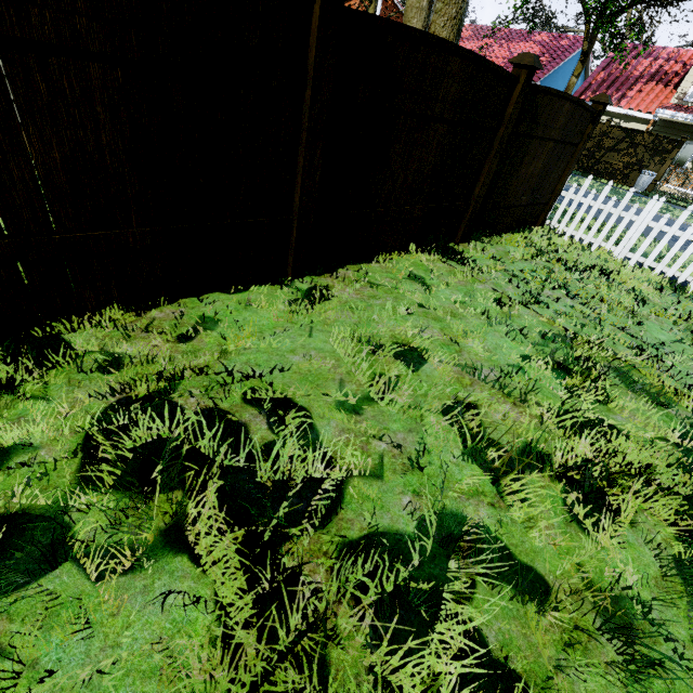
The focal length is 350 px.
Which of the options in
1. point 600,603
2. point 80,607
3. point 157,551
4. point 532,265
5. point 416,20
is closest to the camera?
point 80,607

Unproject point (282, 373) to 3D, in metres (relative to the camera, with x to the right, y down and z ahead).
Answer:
(-0.44, 0.18, 2.37)

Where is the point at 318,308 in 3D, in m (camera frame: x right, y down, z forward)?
(-0.24, -0.34, 3.04)

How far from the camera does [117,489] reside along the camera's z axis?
1577 millimetres

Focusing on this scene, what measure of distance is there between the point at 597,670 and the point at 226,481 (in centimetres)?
170

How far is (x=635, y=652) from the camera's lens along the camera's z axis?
145cm

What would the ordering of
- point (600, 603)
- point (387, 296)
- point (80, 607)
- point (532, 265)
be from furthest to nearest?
point (532, 265), point (387, 296), point (600, 603), point (80, 607)

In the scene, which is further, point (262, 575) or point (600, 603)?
point (600, 603)

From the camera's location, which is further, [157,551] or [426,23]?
[426,23]

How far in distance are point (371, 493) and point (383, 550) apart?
0.25 m

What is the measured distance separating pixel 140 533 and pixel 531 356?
10.3ft

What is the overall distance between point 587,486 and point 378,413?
51.7 inches

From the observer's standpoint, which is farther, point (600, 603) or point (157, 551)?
point (600, 603)

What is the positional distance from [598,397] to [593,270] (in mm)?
3992

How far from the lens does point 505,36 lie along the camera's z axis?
88.2ft

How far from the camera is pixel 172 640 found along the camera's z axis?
48.2 inches

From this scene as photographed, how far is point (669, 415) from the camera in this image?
113 inches

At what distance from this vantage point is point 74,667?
1128 mm

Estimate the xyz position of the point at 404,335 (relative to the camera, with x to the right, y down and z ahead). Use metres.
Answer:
(0.50, -0.10, 2.98)

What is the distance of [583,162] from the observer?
1909 cm

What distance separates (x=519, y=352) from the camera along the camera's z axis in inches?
125

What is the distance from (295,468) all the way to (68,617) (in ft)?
3.13

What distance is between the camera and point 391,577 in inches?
56.8
